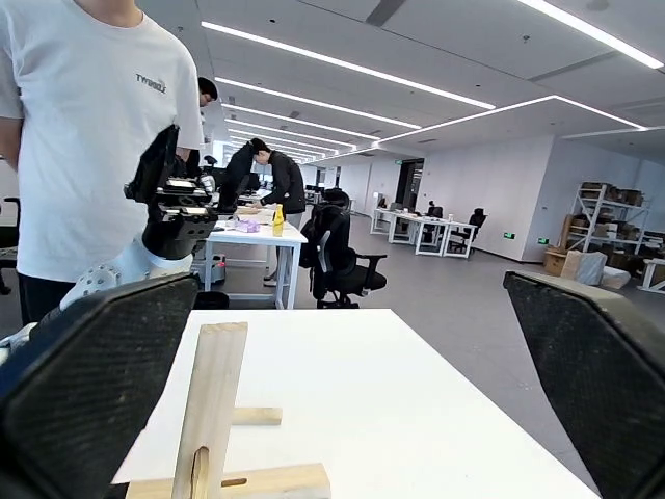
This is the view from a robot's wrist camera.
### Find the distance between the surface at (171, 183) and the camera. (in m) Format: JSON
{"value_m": 0.342}

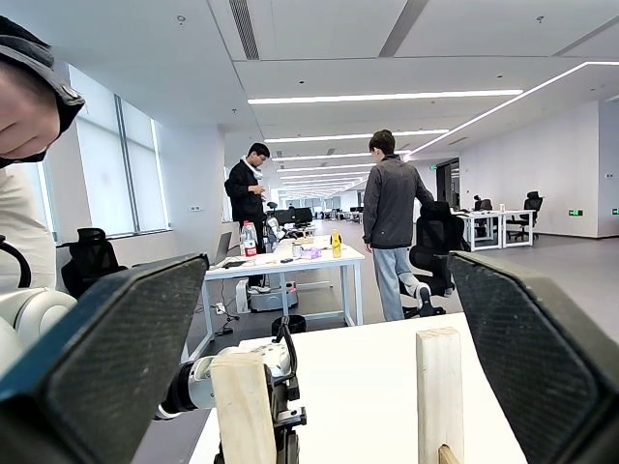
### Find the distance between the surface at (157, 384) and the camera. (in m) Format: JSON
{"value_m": 0.076}

